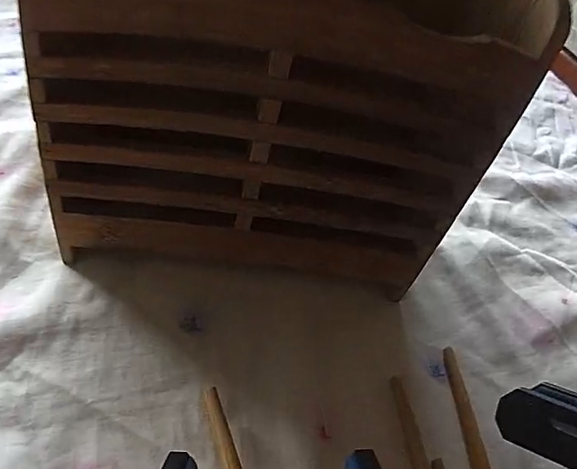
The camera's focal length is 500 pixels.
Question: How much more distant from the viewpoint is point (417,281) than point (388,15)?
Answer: Around 9.6 centimeters.

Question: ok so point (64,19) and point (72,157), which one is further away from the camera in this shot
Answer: Point (72,157).

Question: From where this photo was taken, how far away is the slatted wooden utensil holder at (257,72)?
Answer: Around 13.3 centimeters.

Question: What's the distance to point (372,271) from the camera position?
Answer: Around 19.5 centimeters.

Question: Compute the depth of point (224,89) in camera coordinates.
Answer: Around 13.5 centimeters.

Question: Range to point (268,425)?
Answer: Around 15.5 centimeters.

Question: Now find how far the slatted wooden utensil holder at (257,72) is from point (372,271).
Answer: Around 9.5 centimeters.

